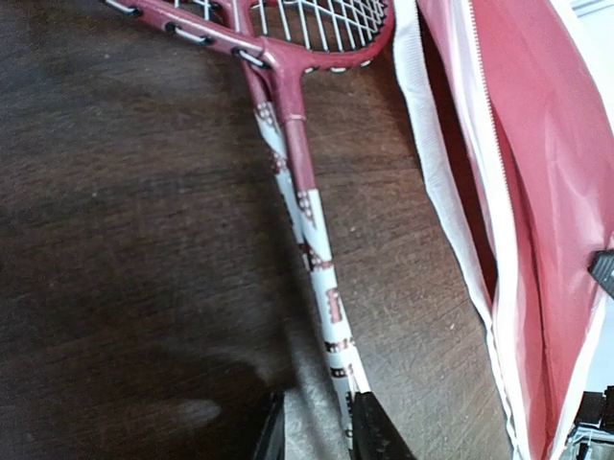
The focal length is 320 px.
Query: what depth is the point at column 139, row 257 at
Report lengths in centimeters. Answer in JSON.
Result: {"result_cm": 7.9}
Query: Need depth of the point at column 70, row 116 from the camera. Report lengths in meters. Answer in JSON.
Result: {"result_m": 0.068}
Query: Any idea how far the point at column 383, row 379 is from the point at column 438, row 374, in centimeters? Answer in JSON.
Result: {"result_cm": 4.6}
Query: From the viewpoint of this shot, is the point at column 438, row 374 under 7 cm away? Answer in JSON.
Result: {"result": false}
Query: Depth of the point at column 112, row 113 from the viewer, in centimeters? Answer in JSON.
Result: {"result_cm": 7.6}
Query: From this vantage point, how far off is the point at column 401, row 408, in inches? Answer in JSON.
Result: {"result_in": 5.3}
